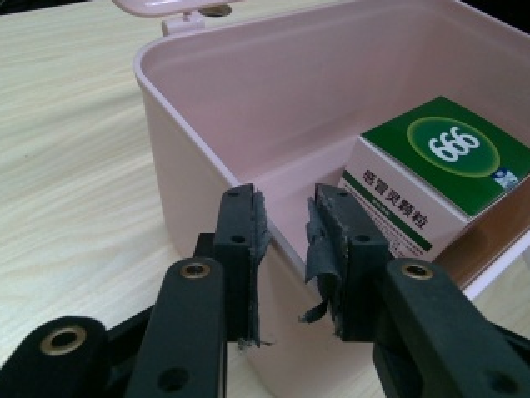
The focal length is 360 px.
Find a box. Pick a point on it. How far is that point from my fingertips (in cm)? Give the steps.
Where the fingertips would meet: pixel (287, 218), depth: about 11.2 cm
Box: pixel (435, 165), depth: about 19.9 cm
Forward = object depth - fingertip depth = 19.9 - 11.2 = 8.7 cm
Right of the fingertips: about 9.0 cm
Down from the fingertips: about -2.4 cm
Distance = sqrt(forward^2 + right^2 + down^2) = sqrt(8.7^2 + 9.0^2 + (-2.4)^2) = 12.7 cm
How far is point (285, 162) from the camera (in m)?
0.292
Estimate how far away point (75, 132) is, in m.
0.300
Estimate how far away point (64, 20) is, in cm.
41.8
